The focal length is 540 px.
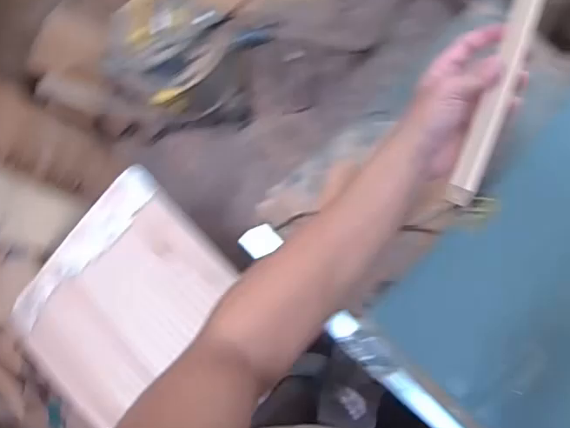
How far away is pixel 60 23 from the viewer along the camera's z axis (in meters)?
1.301

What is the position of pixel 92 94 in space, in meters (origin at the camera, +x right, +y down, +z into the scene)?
(-0.551, -0.320, 1.420)

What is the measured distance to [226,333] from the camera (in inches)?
15.94

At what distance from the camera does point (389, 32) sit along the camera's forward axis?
1.595m

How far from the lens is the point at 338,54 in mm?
1617

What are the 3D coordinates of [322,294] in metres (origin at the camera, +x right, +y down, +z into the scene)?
(0.029, 0.065, 0.422)

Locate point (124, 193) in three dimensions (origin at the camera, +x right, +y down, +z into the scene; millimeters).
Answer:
(-374, -41, 1206)

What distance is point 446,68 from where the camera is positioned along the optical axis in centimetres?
44.3

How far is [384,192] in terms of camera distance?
0.426 meters

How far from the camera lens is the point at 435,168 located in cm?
44.7

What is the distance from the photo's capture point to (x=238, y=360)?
0.400m

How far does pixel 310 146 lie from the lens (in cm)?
164.2
